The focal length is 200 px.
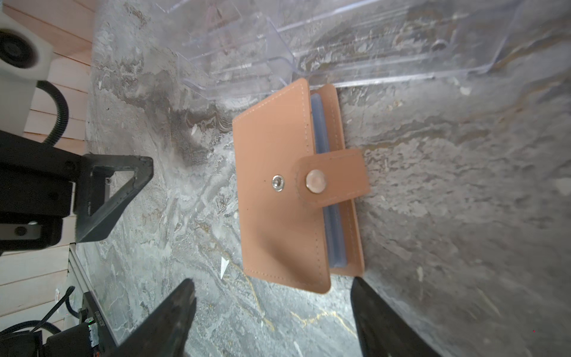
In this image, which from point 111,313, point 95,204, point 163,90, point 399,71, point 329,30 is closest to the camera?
point 399,71

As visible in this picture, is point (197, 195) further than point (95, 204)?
Yes

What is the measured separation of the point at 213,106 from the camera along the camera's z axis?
0.195 m

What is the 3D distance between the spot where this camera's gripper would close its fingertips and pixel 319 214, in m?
0.040

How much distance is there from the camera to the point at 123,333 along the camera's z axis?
0.311m

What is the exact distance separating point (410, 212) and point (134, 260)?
0.350m

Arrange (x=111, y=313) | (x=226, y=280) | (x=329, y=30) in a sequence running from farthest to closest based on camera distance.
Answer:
(x=111, y=313), (x=226, y=280), (x=329, y=30)

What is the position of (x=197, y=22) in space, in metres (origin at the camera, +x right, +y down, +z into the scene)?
(-0.082, -0.155, 0.216)

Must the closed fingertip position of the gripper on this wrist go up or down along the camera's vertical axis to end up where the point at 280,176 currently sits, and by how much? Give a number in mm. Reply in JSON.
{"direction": "up", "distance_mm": 50}

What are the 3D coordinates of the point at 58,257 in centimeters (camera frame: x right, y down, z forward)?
(-57.6, 20.5, 53.3)

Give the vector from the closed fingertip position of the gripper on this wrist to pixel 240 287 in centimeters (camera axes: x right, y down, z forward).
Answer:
(-2.9, 3.6, 7.2)

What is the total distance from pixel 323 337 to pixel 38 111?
699mm

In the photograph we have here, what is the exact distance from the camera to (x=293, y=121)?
111 mm

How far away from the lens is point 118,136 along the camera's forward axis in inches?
13.80

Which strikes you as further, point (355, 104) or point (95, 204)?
point (95, 204)

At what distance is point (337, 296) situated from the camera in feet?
0.394

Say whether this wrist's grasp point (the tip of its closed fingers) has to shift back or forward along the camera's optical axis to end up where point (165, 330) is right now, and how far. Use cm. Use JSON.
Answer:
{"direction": "back", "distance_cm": 2.5}

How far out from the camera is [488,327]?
0.274 feet

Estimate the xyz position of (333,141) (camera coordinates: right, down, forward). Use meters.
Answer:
(0.035, -0.019, 0.118)

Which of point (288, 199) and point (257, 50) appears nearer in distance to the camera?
point (288, 199)

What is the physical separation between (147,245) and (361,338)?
279 mm

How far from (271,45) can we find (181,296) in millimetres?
163

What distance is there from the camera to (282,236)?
11.4cm

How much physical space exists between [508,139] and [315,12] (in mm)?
122

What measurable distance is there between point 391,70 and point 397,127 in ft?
0.095

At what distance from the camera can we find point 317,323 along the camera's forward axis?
0.416 ft

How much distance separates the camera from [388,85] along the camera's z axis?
0.107 meters
